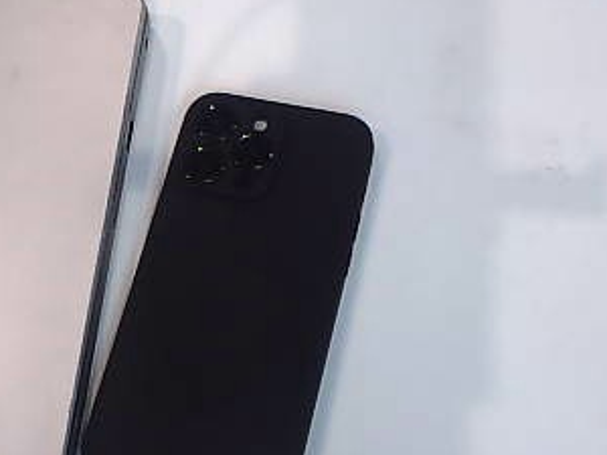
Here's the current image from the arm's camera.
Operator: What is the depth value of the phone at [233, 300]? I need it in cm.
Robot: 34.7 cm
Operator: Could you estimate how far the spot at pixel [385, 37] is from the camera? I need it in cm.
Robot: 39.7 cm
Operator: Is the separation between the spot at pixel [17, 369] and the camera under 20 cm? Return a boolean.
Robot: false
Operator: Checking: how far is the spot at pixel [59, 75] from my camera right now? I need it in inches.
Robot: 15.1 in
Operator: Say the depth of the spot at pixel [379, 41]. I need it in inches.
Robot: 15.6 in
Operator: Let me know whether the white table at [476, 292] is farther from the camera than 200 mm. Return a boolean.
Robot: true
